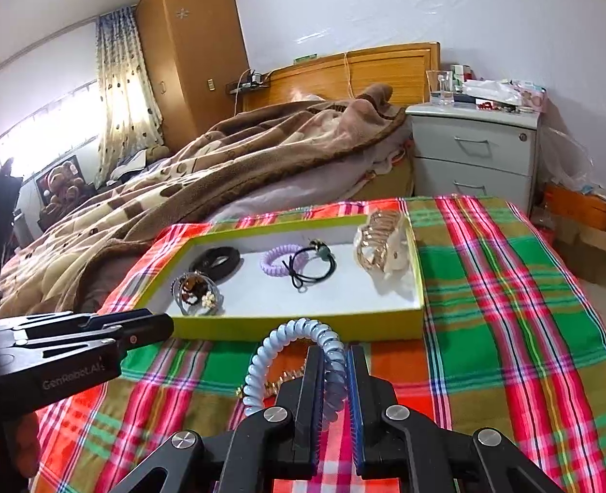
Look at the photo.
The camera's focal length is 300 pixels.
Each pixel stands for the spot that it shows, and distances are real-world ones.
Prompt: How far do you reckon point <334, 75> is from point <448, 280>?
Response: 56.9 inches

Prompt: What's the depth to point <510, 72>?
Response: 32.7 inches

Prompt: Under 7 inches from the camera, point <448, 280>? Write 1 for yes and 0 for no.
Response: 0

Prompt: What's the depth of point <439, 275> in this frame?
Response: 10.3 inches

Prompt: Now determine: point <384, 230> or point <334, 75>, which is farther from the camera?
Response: Point <334, 75>

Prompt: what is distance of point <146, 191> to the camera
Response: 38.5 inches

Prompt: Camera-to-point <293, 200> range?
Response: 26.2 inches

